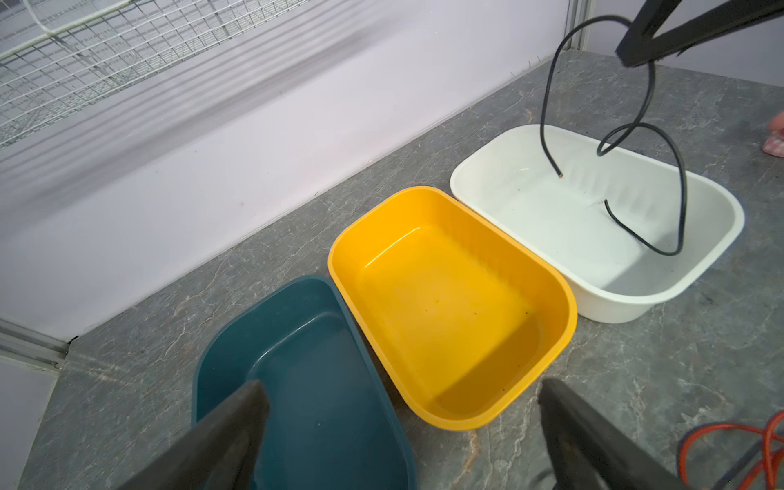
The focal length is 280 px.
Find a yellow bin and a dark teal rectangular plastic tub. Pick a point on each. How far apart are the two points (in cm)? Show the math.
Yellow bin: at (464, 310), depth ≈ 30.7 cm
Dark teal rectangular plastic tub: at (333, 443), depth ≈ 26.4 cm
Offset in the image plane ≈ 17.4 cm
Depth offset = 30.7 - 26.4 = 4.3 cm
Straight-line distance = sqrt(offset in the image plane^2 + depth offset^2) = sqrt(17.4^2 + 4.3^2) = 17.9 cm
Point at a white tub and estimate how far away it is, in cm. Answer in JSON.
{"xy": [551, 213], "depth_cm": 35.5}
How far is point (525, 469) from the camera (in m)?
0.219
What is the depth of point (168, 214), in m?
0.466
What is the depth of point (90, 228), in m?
0.428
